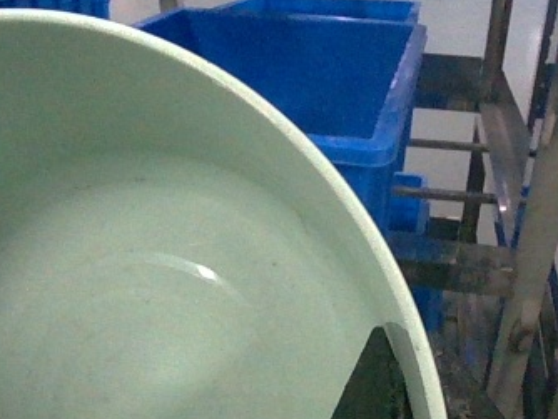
Query: In this picture, how far from the camera is the spot at (191, 296)? Use a full sentence.
Result: The depth at the spot at (191, 296) is 11.9 centimetres.
Query: Depth reading at the spot at (82, 274)? Use a full sentence.
Result: The depth of the spot at (82, 274) is 12.5 centimetres.
Query: Which one is more in the foreground, the spot at (361, 226) or the spot at (177, 251)? Use a full sentence.
Result: Between the spot at (361, 226) and the spot at (177, 251), the one that comes first in depth is the spot at (361, 226).
Query: Please report the distance between the lens and the spot at (147, 271). Use a full sentence.
Result: The spot at (147, 271) appears at a camera distance of 12.2 centimetres.
Query: What is the direct line distance between the spot at (191, 296) and the spot at (177, 251)? Use a full sentence.
Result: Between the spot at (191, 296) and the spot at (177, 251), the distance is 0.8 centimetres.
